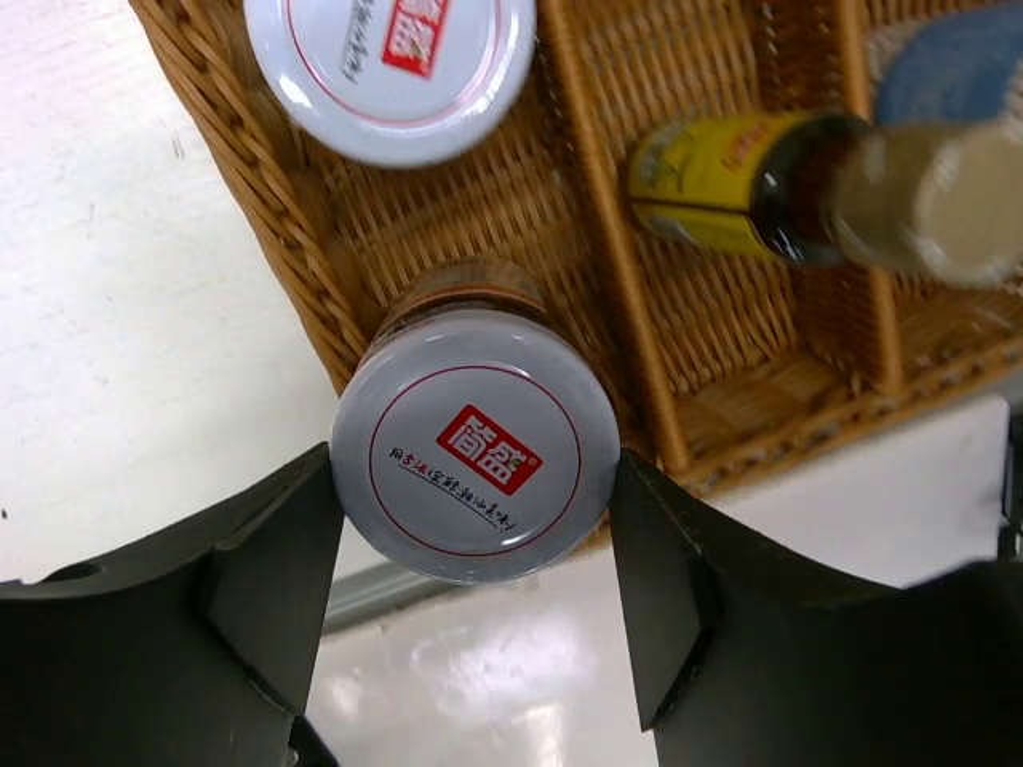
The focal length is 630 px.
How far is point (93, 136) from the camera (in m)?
0.218
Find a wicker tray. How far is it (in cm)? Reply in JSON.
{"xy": [740, 366], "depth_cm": 28.9}
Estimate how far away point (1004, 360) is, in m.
0.246
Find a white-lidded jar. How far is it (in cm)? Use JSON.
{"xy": [400, 83], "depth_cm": 13.6}
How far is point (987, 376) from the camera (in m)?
0.245
